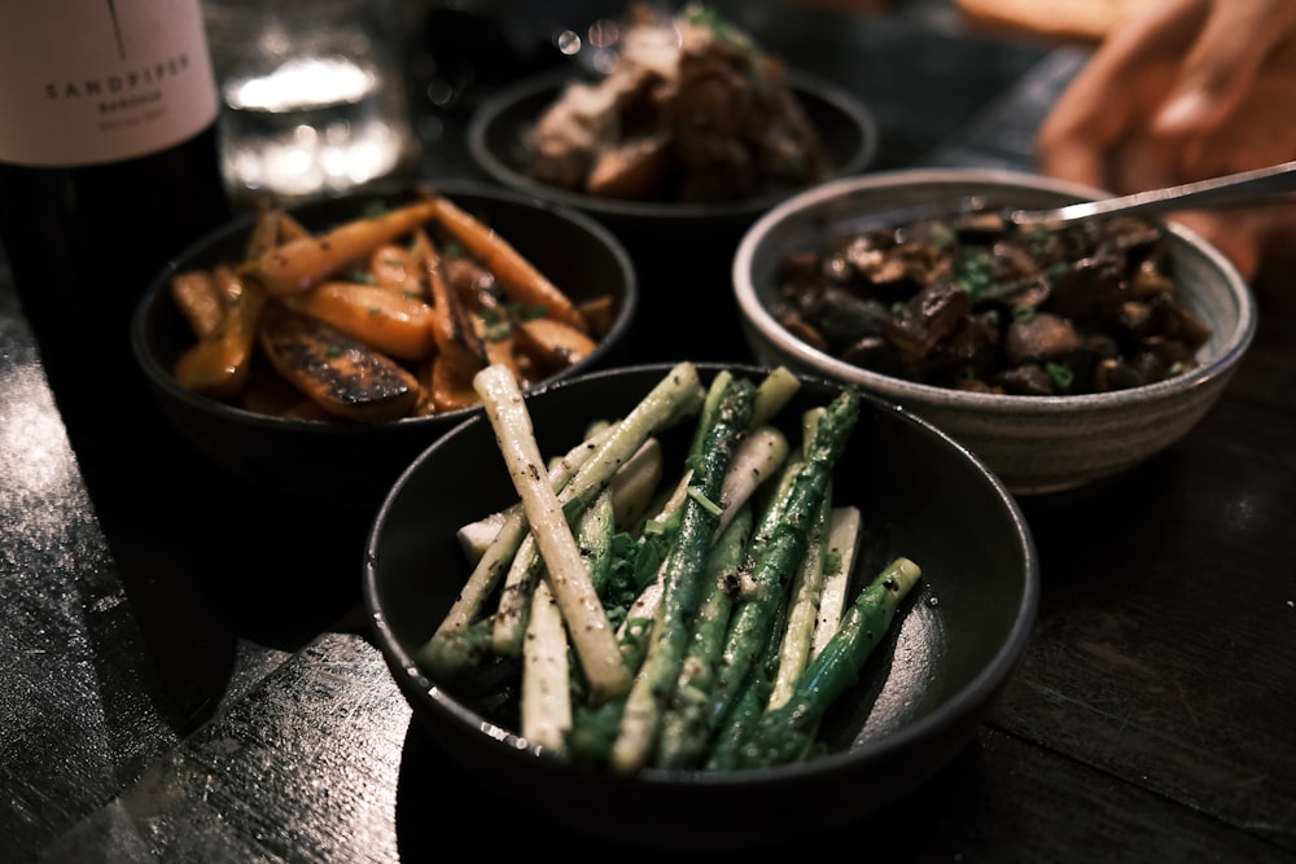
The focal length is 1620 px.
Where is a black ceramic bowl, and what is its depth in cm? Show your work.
Location: (861, 726)
Opposite edges: (368, 612), (1027, 627)
Size in pixels = √((1027 − 368)² + (627 − 612)²) = 659 px
True size ≈ 16.6 cm
Depth = focal length × true size ÷ size in pixels = 1620 × 16.6 ÷ 659 = 40.8 cm
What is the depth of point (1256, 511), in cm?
49.8
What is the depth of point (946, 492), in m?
0.437
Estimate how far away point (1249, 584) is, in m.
0.466
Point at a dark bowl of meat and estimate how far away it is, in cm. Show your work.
Location: (1001, 318)
Opposite edges: (736, 255), (1234, 368)
Size in pixels = √((1234 − 736)² + (368 − 255)²) = 511 px
True size ≈ 15.9 cm
Depth = focal length × true size ÷ size in pixels = 1620 × 15.9 ÷ 511 = 50.4 cm
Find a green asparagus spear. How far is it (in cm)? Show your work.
Location: (682, 578)
Opposite edges: (627, 772), (740, 380)
Size in pixels = √((740 − 627)² + (772 − 380)²) = 408 px
True size ≈ 10.2 cm
Depth = focal length × true size ÷ size in pixels = 1620 × 10.2 ÷ 408 = 40.5 cm
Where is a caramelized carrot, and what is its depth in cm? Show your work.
Location: (331, 250)
Opposite edges: (245, 276), (434, 206)
Size in pixels = √((434 − 245)² + (276 − 206)²) = 202 px
True size ≈ 6.5 cm
Depth = focal length × true size ÷ size in pixels = 1620 × 6.5 ÷ 202 = 52.1 cm
